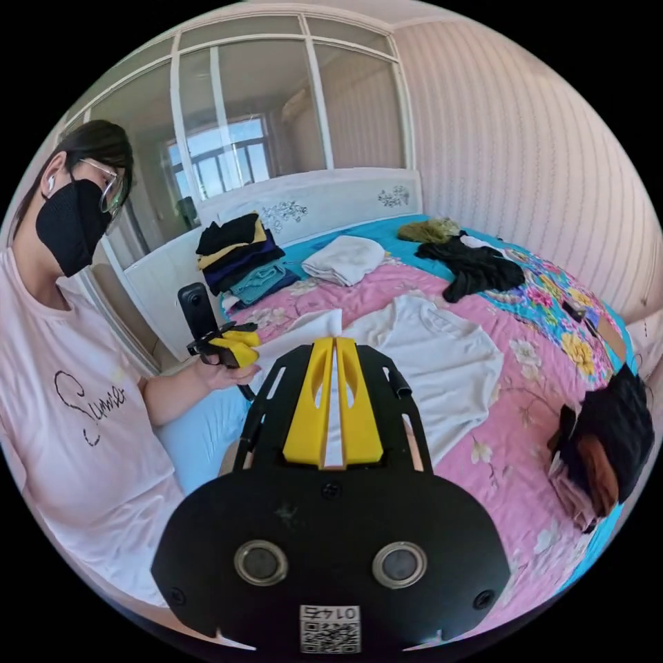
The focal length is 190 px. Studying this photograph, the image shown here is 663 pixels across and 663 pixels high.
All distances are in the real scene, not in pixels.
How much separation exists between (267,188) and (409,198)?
1.361 metres

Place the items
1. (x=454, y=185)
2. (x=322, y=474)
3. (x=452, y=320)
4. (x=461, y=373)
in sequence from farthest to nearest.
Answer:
(x=454, y=185) > (x=452, y=320) > (x=461, y=373) > (x=322, y=474)

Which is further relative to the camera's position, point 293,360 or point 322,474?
point 293,360

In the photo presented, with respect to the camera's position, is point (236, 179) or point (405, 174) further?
point (405, 174)

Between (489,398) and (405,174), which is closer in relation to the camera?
(489,398)

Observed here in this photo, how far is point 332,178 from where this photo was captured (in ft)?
3.770

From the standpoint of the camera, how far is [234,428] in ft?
1.665

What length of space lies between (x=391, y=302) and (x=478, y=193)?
5.293 feet

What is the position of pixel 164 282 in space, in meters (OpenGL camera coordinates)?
(-1.228, 0.415, -1.065)

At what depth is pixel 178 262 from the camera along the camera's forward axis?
1063 millimetres

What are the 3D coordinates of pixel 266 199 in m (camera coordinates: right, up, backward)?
(-0.431, 0.912, -1.035)

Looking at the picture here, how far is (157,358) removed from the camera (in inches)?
60.28

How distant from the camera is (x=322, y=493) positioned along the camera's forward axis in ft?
0.143

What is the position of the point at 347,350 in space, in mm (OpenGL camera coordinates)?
(8, -6, -108)

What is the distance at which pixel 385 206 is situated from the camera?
4.794ft

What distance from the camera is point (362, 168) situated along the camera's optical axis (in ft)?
3.942

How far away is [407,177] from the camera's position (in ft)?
4.630

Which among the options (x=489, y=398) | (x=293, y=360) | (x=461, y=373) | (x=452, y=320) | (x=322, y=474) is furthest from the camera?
(x=452, y=320)

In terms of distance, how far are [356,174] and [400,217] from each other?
1.981ft

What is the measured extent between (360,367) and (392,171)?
2030 millimetres

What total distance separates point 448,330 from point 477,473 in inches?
16.95

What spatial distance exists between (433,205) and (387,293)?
64.76 inches

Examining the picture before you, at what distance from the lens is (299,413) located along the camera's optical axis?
0.072 m
